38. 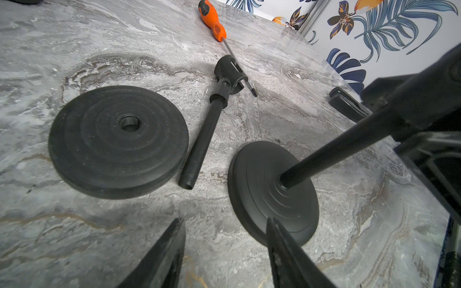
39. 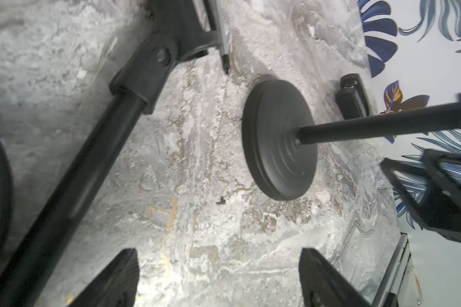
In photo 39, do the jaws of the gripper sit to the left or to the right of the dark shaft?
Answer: right
